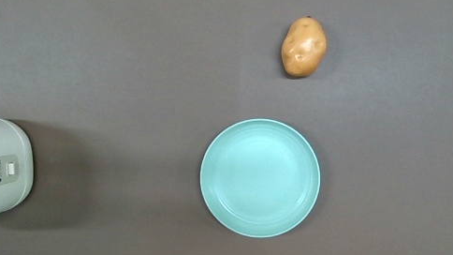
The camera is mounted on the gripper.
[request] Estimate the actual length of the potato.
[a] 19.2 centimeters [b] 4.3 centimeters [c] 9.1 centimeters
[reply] c
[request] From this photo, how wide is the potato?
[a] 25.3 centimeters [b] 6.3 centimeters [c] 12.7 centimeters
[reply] b
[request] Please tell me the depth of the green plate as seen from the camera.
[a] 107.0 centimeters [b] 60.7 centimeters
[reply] b
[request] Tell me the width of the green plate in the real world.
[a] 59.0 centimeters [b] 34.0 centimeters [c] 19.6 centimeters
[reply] c
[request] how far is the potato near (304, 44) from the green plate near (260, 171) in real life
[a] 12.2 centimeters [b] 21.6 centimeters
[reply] b
